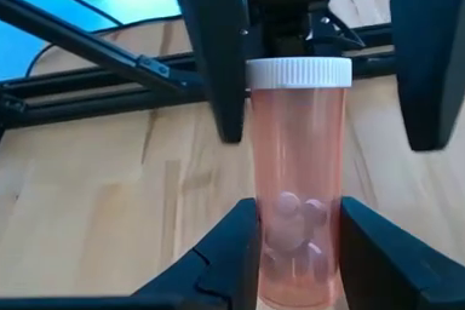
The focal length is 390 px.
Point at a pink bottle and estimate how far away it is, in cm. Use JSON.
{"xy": [299, 85], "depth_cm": 9.8}
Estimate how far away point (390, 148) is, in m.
0.39
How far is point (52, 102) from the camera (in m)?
0.47
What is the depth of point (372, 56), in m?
0.46
